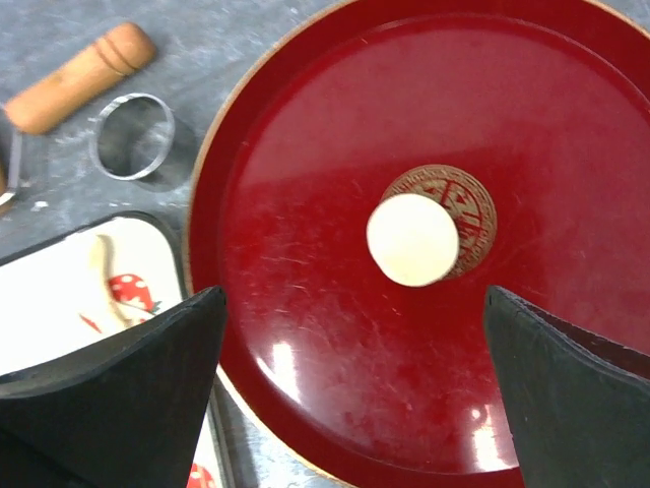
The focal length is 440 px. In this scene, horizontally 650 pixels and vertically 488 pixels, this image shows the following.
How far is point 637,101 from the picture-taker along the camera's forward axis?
24.0cm

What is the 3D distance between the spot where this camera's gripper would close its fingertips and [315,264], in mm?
127

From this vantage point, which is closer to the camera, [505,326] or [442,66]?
[505,326]

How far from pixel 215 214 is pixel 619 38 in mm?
263

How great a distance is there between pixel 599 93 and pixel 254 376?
26.5cm

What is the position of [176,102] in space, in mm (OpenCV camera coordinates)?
(-109, -105, 332)

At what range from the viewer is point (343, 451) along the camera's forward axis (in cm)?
24.5

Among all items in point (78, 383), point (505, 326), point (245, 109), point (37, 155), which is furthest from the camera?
point (37, 155)

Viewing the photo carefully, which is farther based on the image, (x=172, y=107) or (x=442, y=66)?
(x=172, y=107)

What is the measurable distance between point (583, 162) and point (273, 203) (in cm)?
19.0

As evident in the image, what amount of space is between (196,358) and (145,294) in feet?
0.643

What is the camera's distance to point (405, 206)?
0.851ft

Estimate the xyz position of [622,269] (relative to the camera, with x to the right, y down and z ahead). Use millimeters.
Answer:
(161, 14, 226)

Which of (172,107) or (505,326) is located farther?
(172,107)

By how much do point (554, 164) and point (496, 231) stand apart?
0.052 metres

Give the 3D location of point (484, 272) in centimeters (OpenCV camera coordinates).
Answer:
(9.2, 1.7, 24.6)

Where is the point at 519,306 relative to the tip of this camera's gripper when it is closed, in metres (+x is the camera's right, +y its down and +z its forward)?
(0.043, -0.001, -0.033)

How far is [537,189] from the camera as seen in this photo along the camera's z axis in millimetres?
246

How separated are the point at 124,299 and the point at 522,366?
10.63 inches

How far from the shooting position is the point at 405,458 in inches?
9.43

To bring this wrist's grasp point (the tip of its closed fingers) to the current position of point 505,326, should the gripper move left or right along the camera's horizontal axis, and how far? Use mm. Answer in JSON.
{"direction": "right", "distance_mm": 42}

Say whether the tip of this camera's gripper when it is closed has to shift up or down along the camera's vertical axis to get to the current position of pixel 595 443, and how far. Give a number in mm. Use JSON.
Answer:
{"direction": "down", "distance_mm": 19}

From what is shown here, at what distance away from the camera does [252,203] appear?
0.295 meters

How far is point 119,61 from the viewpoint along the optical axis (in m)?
0.327

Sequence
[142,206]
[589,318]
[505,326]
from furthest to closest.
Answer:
[142,206] > [589,318] > [505,326]

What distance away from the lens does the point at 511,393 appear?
0.118 meters

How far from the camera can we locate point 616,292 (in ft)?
0.737
